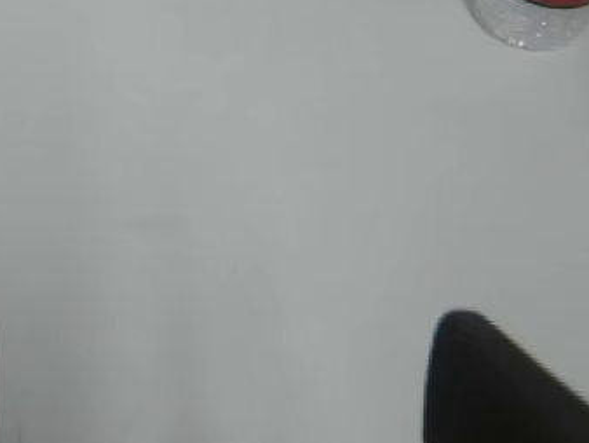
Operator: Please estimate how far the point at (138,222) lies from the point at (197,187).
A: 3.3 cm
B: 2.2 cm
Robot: A
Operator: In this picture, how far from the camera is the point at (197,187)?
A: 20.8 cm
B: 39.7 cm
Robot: B
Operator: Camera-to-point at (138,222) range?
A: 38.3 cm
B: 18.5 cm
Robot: A
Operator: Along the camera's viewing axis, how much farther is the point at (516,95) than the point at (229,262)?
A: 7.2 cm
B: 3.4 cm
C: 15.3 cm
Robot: A
